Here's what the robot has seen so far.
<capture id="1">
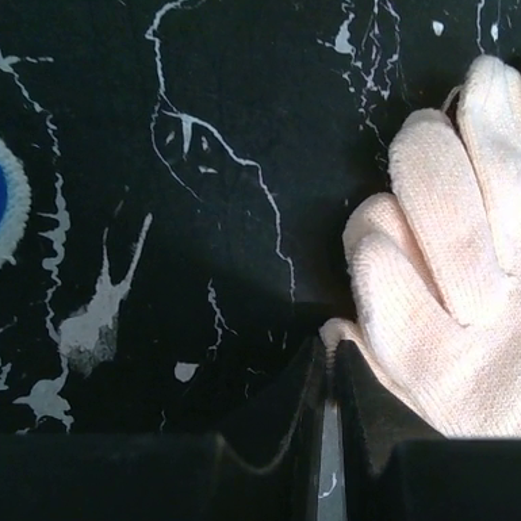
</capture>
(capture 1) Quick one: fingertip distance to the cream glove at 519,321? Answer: About 7.0 cm straight-line.
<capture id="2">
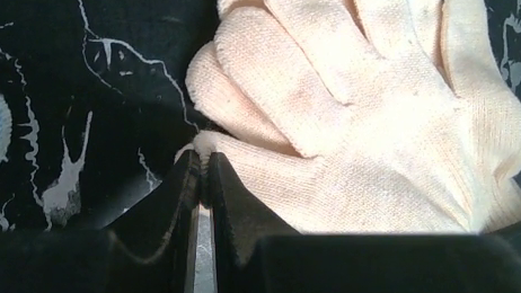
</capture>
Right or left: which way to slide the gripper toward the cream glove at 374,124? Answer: Going by the photo, right.
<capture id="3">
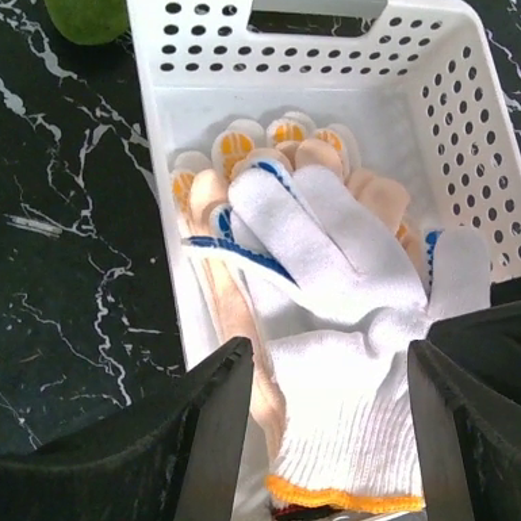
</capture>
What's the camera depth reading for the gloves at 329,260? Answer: Depth: 28.3 cm.
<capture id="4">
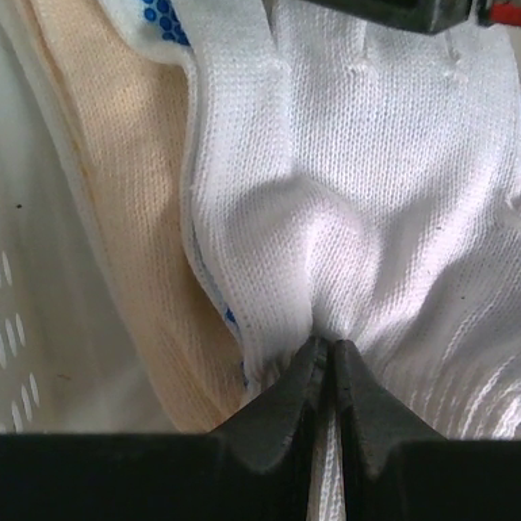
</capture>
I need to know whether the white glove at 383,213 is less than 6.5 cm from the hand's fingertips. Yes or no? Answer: Yes
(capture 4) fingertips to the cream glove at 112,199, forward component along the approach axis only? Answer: 1.7 cm in the pointing direction.
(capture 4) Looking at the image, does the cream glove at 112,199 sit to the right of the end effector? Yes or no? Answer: No
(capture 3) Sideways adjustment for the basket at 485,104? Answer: About 9.4 cm to the right.
